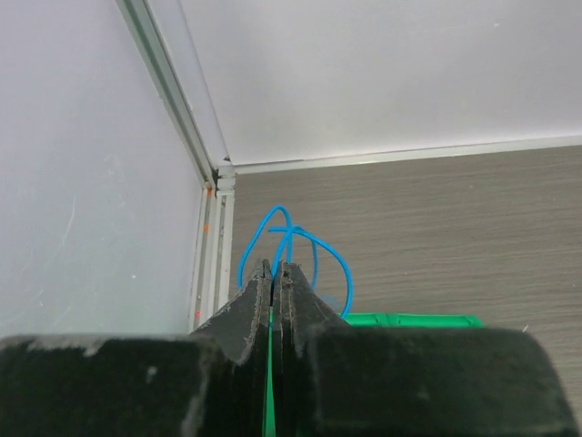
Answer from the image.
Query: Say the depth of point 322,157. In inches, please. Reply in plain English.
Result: The estimated depth of point 322,157 from the camera is 30.2 in.
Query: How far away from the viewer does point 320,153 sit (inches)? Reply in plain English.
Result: Along the camera's viewing axis, point 320,153 is 30.2 in out.
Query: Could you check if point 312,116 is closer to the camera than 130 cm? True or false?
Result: True.
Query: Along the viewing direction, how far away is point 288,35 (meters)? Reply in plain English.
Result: The depth of point 288,35 is 0.570 m.
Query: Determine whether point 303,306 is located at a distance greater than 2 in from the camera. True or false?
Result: True.
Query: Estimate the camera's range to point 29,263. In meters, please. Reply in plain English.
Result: Measured from the camera, point 29,263 is 0.313 m away.
